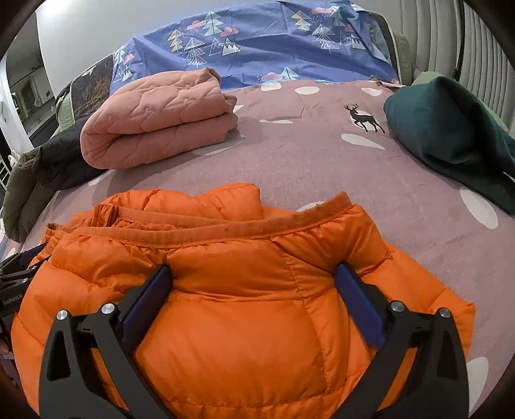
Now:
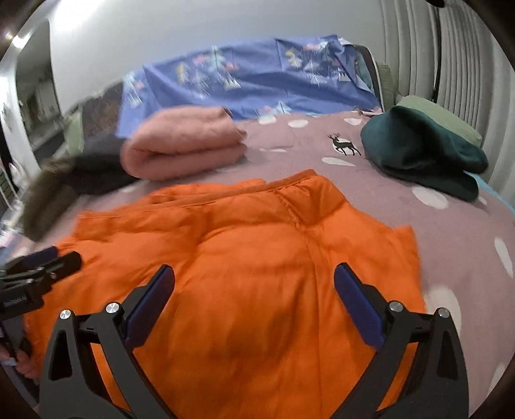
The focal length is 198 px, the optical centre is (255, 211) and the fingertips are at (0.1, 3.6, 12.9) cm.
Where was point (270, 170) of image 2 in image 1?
[269, 153]
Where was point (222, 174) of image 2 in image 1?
[204, 159]
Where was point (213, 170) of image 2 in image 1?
[192, 151]
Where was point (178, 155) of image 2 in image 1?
[145, 135]
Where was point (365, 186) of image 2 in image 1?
[404, 185]
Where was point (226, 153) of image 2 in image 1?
[210, 128]
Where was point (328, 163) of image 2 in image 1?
[350, 143]
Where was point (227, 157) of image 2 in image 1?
[212, 133]
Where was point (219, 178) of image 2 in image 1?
[198, 166]
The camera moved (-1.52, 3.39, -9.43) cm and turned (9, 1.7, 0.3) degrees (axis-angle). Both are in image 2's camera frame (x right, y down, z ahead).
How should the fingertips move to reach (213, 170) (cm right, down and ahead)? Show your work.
Match in image 1: (192, 151)
Lens distortion: too large to triangulate
Depth by eye: about 33.9 cm
Right of the camera: about -7.3 cm
Down from the camera: about -7.2 cm
From the fingertips = (right, down, depth) - fingertips = (-7.3, -7.2, 33.9) - (0.1, 3.6, 12.9) = (-7.4, -10.8, 21.0) cm
Is that point where the fingertips would close? no
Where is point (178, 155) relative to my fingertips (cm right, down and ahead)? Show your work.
Match in image 1: (145, 135)
Lens distortion: too large to triangulate
Depth by eye: about 31.7 cm
Right of the camera: about -13.4 cm
Down from the camera: about -9.6 cm
From the fingertips = (right, down, depth) - fingertips = (-13.4, -9.6, 31.7) - (0.1, 3.6, 12.9) = (-13.5, -13.2, 18.8) cm
Is that point where the fingertips would close? no
